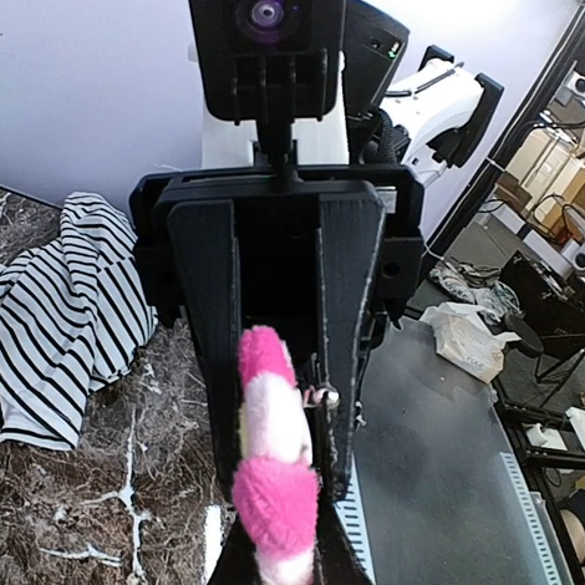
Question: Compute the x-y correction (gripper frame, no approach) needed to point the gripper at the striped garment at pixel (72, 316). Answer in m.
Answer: left 0.219m and down 0.122m

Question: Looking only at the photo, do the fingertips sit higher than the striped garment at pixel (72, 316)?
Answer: no

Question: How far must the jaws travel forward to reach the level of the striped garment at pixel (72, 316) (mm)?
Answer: 318mm

